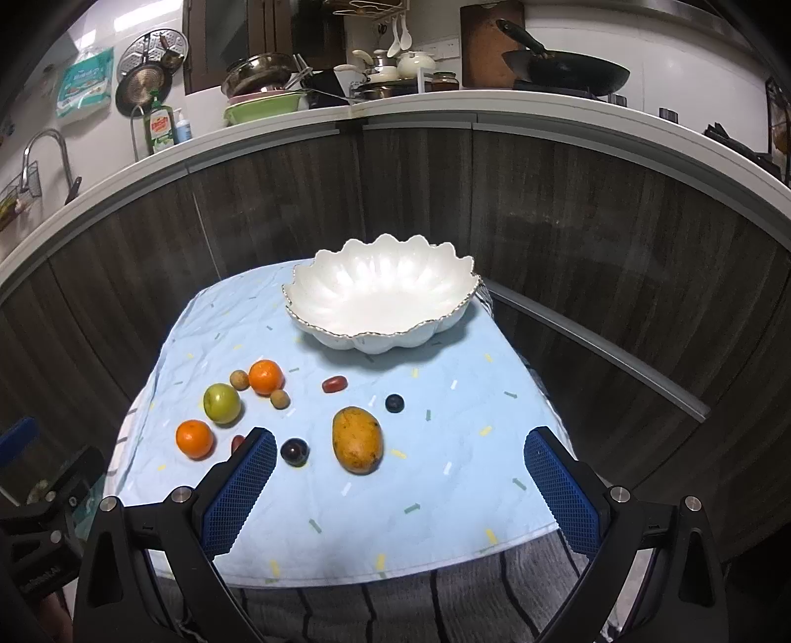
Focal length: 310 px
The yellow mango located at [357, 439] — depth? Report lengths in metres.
0.266 metres
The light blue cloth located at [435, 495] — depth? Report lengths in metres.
0.247 metres
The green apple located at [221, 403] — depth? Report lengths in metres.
0.299 metres
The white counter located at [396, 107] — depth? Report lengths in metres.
0.514 metres
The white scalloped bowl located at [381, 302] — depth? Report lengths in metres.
0.490 metres
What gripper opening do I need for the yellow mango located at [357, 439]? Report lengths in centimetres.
4.9 centimetres
